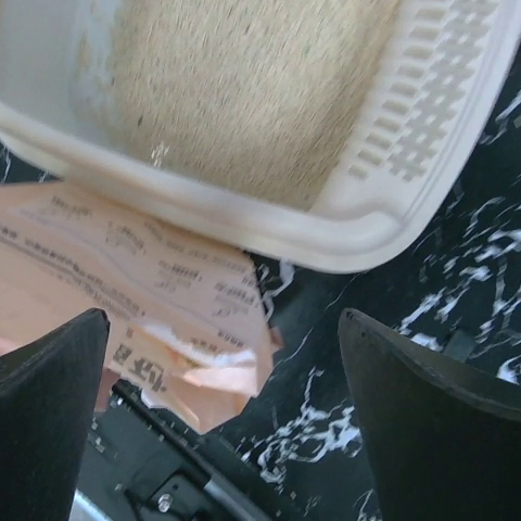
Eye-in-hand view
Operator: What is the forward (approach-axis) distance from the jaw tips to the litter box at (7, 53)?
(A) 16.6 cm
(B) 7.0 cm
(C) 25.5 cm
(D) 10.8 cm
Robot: (C) 25.5 cm
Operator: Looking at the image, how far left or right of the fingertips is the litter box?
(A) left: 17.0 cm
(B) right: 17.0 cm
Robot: (A) left: 17.0 cm
